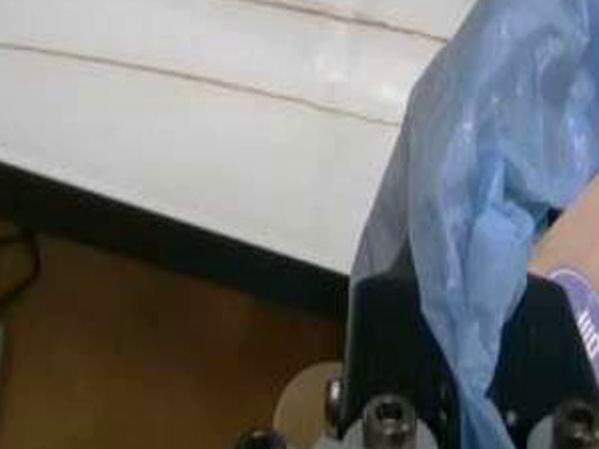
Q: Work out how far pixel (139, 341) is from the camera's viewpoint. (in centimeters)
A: 119.2 centimeters
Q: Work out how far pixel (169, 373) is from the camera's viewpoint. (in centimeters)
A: 117.4 centimeters
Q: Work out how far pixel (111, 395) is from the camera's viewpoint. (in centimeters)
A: 111.9 centimeters
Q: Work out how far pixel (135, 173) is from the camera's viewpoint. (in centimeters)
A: 32.6 centimeters
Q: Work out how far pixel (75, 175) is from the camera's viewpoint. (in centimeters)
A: 31.5 centimeters
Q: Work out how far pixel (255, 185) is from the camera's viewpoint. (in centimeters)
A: 34.6 centimeters
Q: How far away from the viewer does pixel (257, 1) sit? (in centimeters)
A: 44.2 centimeters
